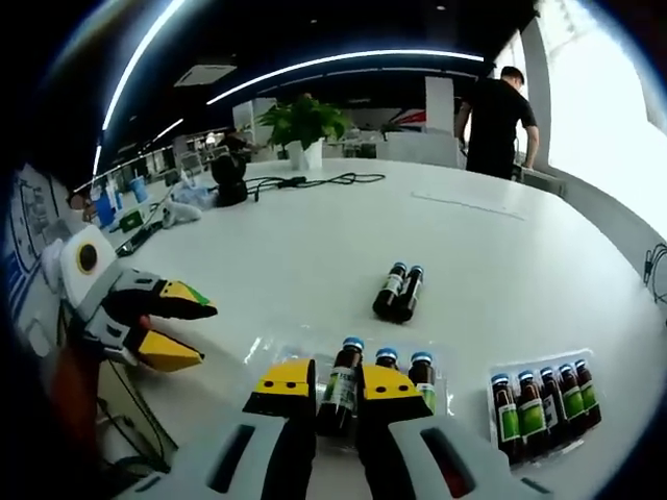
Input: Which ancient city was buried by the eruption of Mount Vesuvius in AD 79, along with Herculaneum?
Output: The city of Pompeii was buried by that eruption.
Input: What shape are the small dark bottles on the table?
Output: They are cylindrical, with narrower necks at the top.
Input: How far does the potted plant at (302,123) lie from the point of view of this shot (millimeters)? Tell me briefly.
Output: 700 mm.
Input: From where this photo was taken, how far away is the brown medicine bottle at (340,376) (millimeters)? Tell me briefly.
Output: About 99 mm from the camera.
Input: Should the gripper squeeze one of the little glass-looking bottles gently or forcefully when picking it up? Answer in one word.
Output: Gently
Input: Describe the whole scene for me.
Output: A robot gripper with yellow tips reaches towards small dark bottles on a white table, some of them in clear plastic trays. A second gripper is on the left, and a potted plant and black cables are further back. Behind the table, a person in dark clothes stands near bright windows in a room with strip lights on the ceiling.
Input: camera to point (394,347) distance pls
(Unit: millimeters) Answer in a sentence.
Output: Its depth is about 160 mm.
